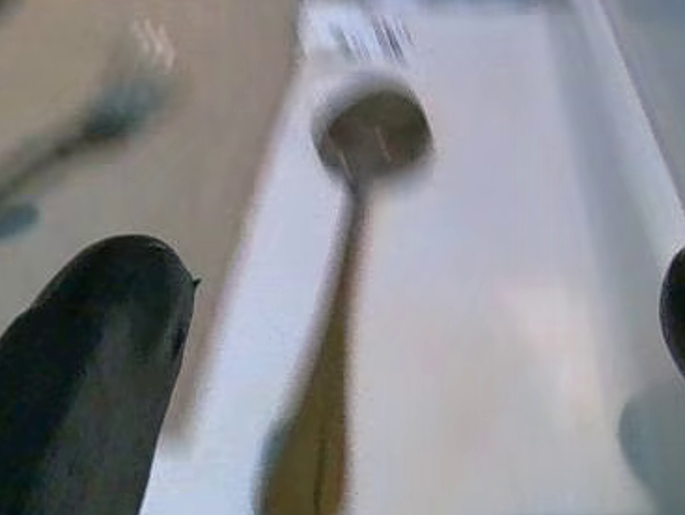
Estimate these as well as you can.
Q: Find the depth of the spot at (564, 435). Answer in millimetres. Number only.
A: 174
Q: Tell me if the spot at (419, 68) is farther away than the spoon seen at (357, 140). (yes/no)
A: Yes.
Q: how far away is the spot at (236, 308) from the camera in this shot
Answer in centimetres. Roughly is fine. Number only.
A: 21
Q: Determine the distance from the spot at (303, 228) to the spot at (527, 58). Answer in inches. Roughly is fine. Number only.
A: 6
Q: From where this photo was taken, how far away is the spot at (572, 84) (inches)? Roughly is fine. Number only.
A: 11
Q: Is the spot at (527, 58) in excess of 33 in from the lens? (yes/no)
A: No.
